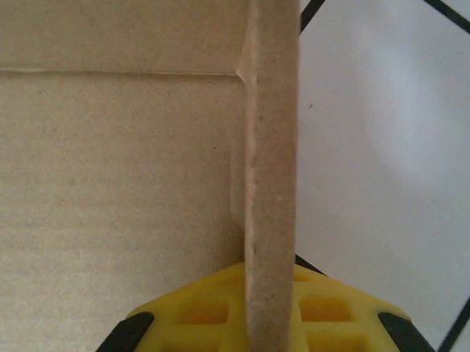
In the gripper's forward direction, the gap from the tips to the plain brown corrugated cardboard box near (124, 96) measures 1.1in.
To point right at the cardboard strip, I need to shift 0.0in to the right and 2.6in up.
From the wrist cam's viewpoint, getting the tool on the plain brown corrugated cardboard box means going up.
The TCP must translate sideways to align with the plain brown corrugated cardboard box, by 1.7in to the left.
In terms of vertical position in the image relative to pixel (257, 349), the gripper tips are further up.
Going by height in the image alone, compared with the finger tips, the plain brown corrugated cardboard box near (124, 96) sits higher.
